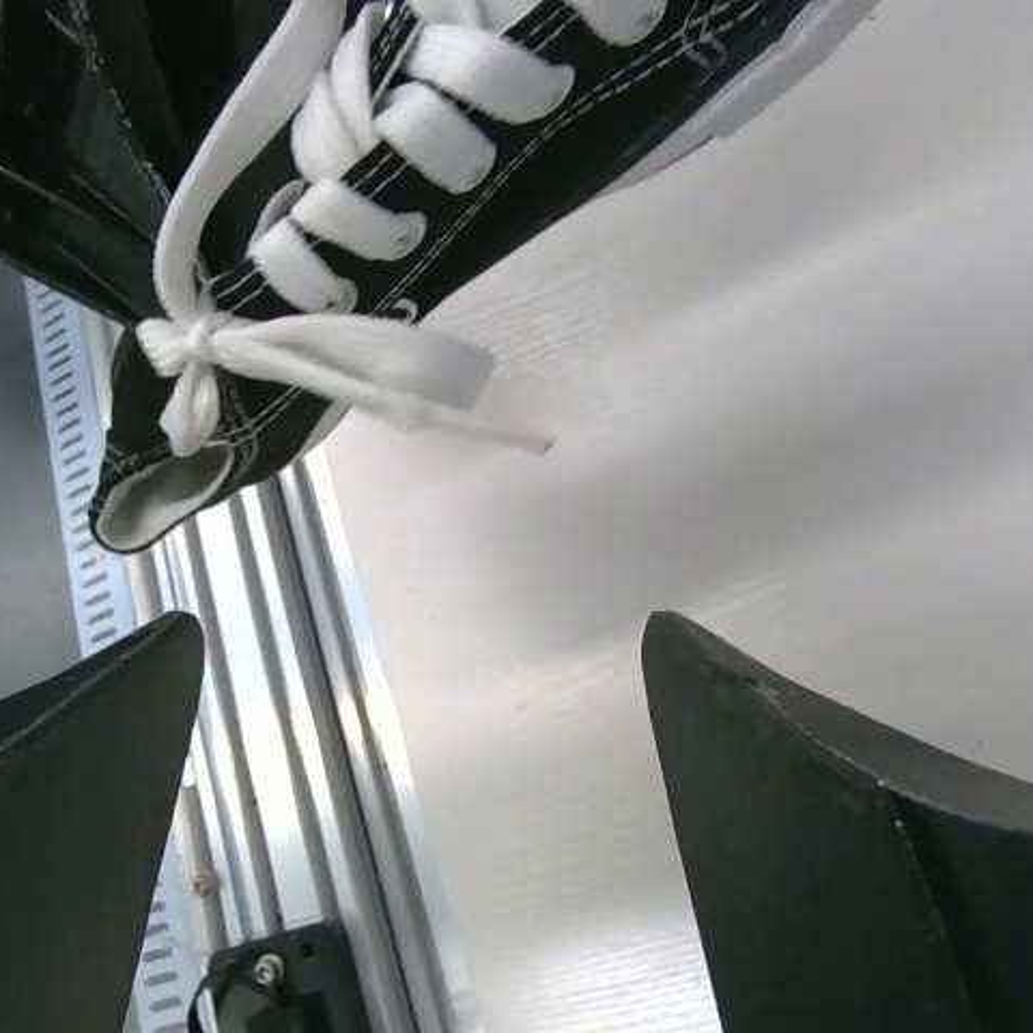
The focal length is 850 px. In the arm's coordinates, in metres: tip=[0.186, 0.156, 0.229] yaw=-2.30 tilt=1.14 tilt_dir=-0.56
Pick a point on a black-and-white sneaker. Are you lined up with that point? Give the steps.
Black-and-white sneaker: pixel (448, 128)
Where the gripper would land if it went straight down: (604, 690)
Gap right in the image ~ 0.014 m (measured in the arm's xy plane; from this camera angle, the point appears left of the landing spot)
Gap up in the image ~ 0.082 m
Image right, in the arm's axes = (cos(yaw), sin(yaw)) = (cos(-2.30), sin(-2.30)) = (-0.666, -0.746)
Image up, in the arm's axes = (-sin(yaw), cos(yaw)) = (0.746, -0.666)
Move = gap right * image right + gap up * image up = 0.014 * (-0.666, -0.746) + 0.082 * (0.746, -0.666) = (0.052, -0.065) m
New position = tip + move = (0.186, 0.156) + (0.052, -0.065) = (0.238, 0.091) m
Length of the move = sqrt(0.052**2 + (-0.065)**2) = 0.083 m
Lined up (within 0.02 m)? 0.083 >= 0.02, so no
